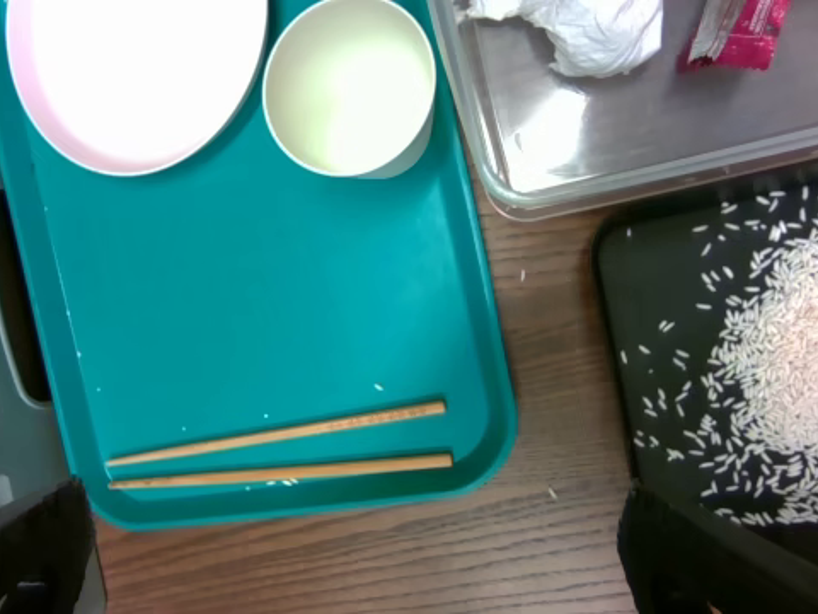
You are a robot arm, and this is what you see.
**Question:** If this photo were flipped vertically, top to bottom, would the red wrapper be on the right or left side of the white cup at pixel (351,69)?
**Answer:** right

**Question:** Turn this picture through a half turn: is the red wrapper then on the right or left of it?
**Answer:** left

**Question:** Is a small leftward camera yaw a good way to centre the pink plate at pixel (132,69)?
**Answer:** yes

